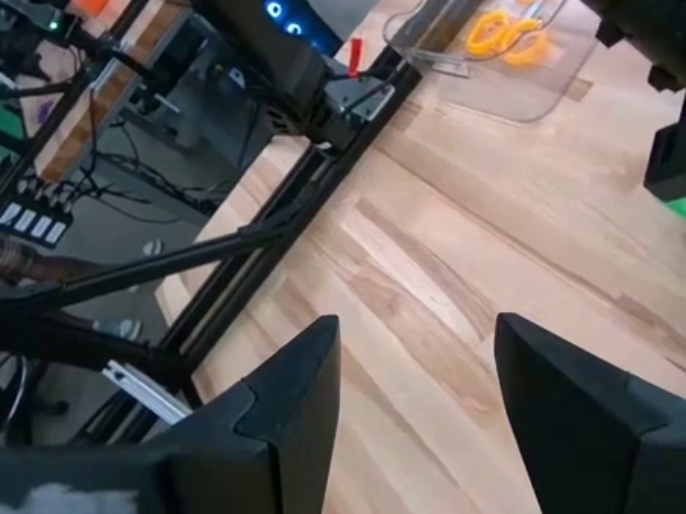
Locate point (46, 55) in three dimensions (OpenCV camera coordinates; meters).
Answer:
(-1.020, -0.697, 1.775)

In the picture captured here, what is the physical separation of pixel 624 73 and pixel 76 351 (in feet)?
2.021

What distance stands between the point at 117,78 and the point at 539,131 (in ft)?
4.077

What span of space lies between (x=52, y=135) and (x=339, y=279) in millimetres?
1272

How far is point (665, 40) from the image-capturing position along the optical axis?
0.762ft

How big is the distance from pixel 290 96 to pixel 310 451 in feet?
1.546

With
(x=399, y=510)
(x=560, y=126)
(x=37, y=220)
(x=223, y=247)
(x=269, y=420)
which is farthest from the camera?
(x=37, y=220)

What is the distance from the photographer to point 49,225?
1568mm

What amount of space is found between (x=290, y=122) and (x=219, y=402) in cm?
50.2

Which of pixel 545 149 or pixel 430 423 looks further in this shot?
pixel 545 149

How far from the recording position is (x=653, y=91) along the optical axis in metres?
0.406

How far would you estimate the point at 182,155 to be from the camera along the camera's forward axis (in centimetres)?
259.9

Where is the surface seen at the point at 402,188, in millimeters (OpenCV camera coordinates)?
(67, -76, 546)

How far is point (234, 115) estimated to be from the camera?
85.04 inches

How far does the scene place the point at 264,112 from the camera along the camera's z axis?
543 millimetres

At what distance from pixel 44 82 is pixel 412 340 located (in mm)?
1706

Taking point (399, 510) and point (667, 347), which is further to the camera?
point (399, 510)

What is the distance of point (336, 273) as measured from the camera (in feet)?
1.839

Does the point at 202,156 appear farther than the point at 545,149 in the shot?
Yes

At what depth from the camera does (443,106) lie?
556 mm

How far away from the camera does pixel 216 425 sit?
0.205ft

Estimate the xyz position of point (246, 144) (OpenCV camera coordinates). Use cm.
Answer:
(-38.2, -45.1, 201.9)

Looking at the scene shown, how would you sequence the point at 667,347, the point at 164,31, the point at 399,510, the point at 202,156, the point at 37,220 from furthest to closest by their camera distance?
1. the point at 202,156
2. the point at 37,220
3. the point at 164,31
4. the point at 399,510
5. the point at 667,347
